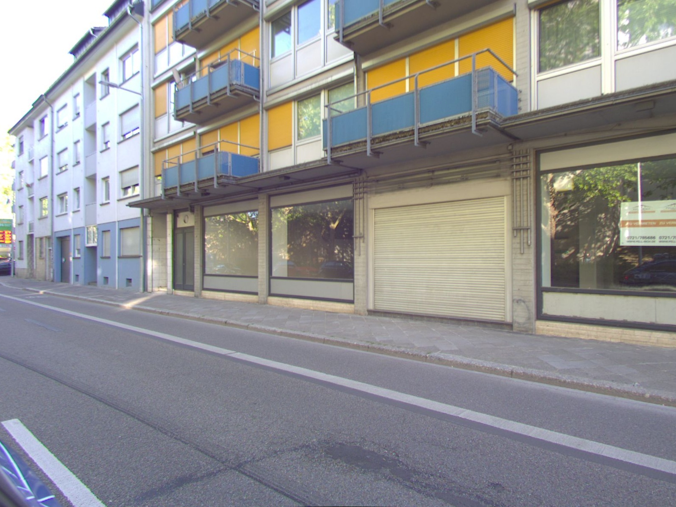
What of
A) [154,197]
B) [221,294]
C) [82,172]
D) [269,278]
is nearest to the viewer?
[269,278]

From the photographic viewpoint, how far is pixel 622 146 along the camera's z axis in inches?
270

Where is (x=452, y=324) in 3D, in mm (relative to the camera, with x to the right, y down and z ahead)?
(2436, 1466, 8878)

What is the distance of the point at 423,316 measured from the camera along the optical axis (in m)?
9.31

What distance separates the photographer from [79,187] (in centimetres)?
2551

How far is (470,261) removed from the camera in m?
8.66

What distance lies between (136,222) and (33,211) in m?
21.7

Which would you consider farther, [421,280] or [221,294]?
[221,294]

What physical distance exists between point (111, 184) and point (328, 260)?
38.6 ft

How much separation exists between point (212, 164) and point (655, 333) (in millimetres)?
11256

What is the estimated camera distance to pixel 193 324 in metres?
10.7

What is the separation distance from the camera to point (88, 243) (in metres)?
24.7

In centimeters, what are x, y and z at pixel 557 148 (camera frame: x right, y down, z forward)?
(395, -183, 749)

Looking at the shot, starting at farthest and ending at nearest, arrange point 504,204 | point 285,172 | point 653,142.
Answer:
1. point 285,172
2. point 504,204
3. point 653,142

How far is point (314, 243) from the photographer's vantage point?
2023 cm

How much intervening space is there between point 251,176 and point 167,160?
7547 mm

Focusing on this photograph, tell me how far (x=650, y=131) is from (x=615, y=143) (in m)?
0.47

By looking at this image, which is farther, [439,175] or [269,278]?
[269,278]

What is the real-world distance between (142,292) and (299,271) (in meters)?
6.92

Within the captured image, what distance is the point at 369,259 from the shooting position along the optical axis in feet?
34.2

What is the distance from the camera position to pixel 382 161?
31.6ft

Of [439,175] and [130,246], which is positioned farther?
[130,246]

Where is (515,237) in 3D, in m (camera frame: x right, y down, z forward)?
(3.37, -0.30, 7.92)
